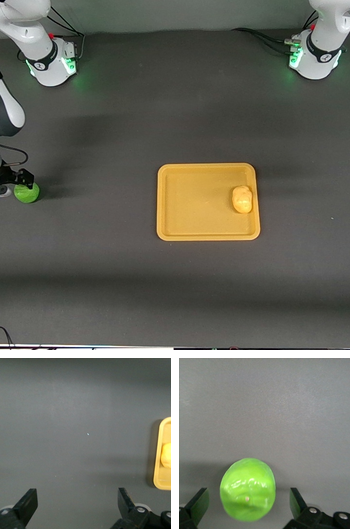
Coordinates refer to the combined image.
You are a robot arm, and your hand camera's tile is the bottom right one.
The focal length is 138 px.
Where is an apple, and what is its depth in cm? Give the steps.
Position in the image: (248, 489)
Endpoints: (219, 489), (275, 489)
Size in pixels = 275 - 219 = 56 px
True size: about 6.5 cm
Distance = focal length * true size / size in pixels = 138 * 6.5 / 56 = 16.0 cm
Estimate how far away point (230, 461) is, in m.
0.219
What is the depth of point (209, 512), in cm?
22.1
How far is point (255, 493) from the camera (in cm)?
14.8
